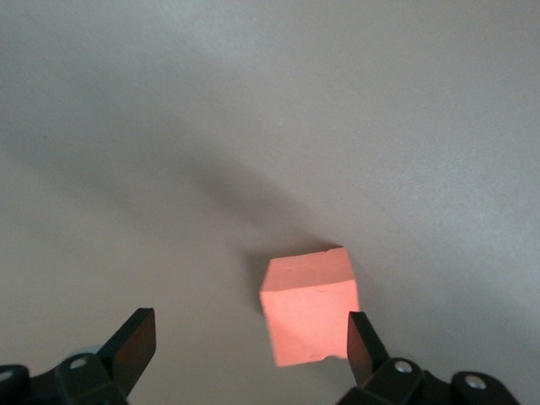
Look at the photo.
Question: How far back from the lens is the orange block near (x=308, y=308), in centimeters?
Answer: The distance between the lens and the orange block near (x=308, y=308) is 22.0 cm.

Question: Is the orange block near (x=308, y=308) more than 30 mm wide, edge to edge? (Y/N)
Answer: Y

